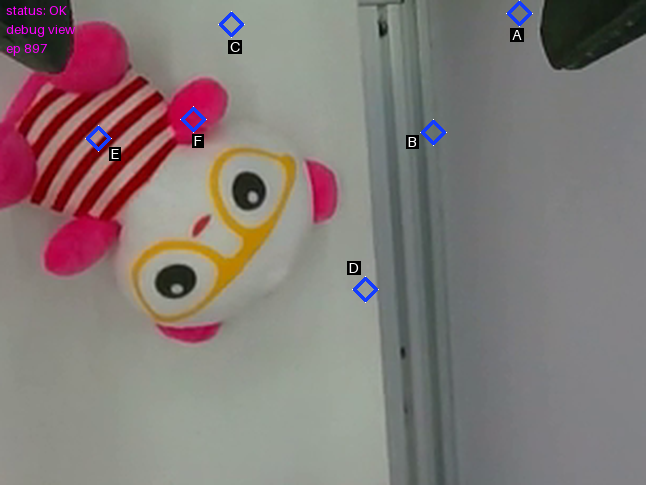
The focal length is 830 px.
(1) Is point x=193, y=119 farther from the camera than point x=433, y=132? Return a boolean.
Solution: False
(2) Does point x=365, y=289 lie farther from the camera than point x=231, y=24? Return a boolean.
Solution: True
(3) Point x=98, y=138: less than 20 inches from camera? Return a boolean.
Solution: True
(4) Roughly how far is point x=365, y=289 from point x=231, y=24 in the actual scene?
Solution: Roughly 7.9 inches.
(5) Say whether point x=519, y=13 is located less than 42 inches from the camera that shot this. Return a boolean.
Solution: True
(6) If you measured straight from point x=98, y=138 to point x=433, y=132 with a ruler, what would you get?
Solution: Looks like 10.7 inches.
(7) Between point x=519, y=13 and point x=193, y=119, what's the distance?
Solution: Approximately 8.8 inches.
